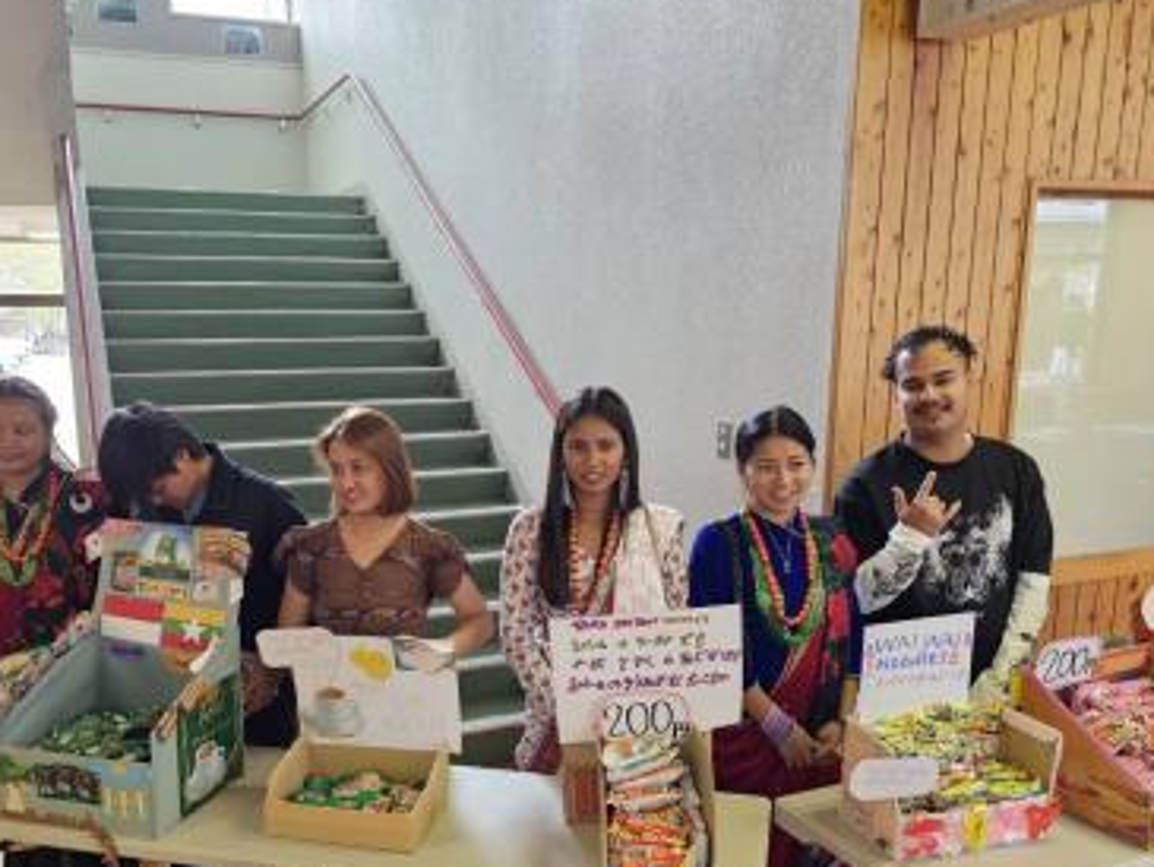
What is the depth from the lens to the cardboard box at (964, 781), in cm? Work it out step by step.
Edges: (842, 780), (1056, 778)
Real span across the line of sight: about 35.1 cm
Apparent span = sqrt((1056 - 842)^2 + (780 - 778)^2) = 214 px
Focal length: about 1020 px
Distance from the camera = focal length * real span / apparent span = 1020 * 35.1 / 214 = 167.3 cm
